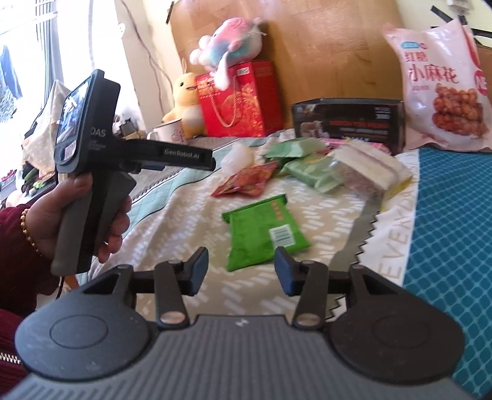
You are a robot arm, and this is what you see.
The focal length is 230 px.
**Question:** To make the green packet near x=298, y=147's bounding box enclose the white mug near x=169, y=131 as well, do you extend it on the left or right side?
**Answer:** left

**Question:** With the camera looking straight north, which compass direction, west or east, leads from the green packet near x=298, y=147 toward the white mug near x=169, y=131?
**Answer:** west

